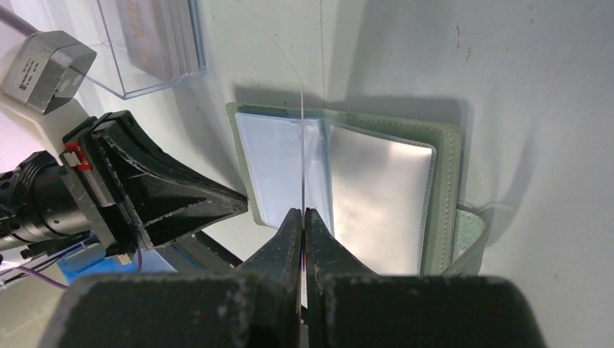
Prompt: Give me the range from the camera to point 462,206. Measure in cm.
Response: ~15.1 cm

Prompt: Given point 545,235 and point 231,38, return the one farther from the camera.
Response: point 231,38

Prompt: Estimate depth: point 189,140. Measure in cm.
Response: ~30.8 cm

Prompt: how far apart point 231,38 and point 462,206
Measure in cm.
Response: ~17.1 cm

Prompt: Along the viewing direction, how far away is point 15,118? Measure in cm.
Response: ~19.8 cm

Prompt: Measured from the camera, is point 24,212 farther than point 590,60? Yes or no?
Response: yes

